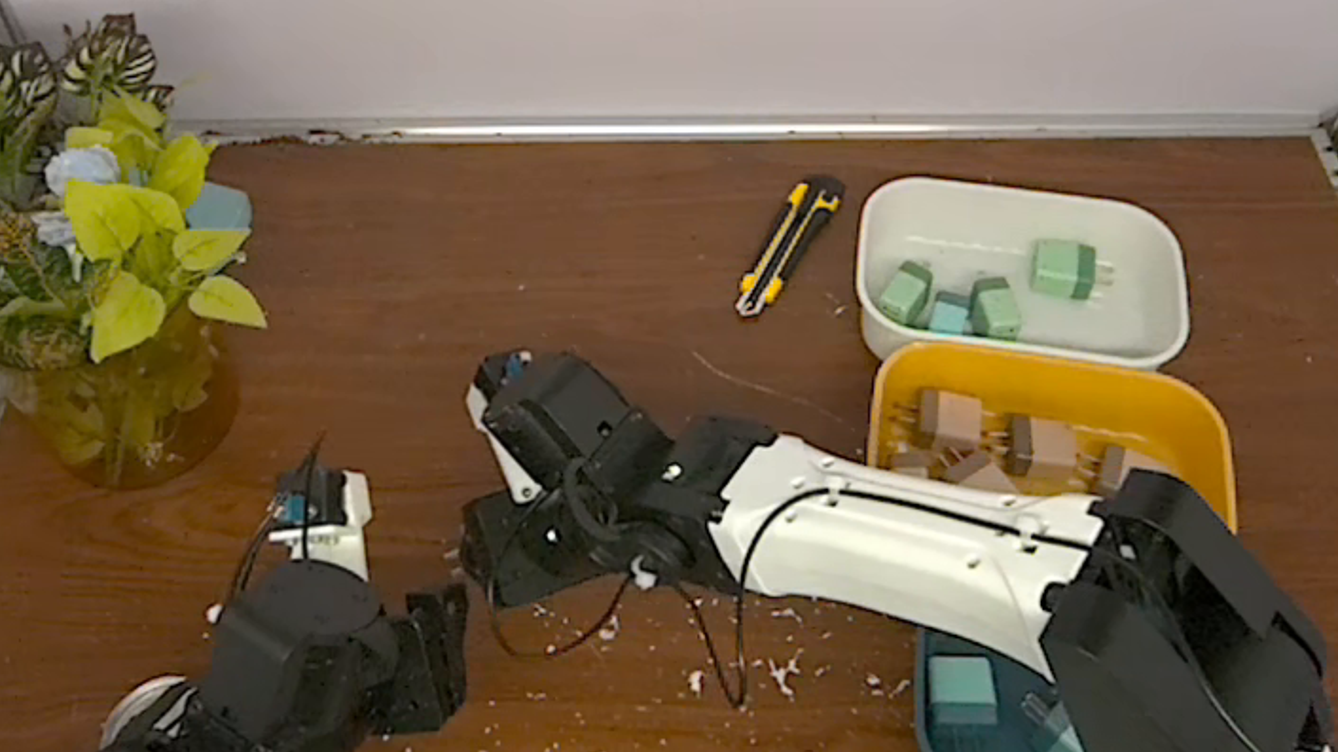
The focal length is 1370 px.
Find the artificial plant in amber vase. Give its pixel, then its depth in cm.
(84, 239), 81.9 cm
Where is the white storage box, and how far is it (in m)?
(1003, 268), 1.111 m
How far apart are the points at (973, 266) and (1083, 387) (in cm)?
15.1
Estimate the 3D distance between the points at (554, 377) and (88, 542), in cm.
46.5
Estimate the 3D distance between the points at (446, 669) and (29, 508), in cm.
43.1
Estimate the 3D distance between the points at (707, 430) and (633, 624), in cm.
29.7
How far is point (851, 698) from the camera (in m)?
0.906
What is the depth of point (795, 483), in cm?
63.4
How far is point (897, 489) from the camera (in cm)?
60.7
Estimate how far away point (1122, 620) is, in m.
0.508
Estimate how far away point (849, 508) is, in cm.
60.9
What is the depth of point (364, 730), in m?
0.690
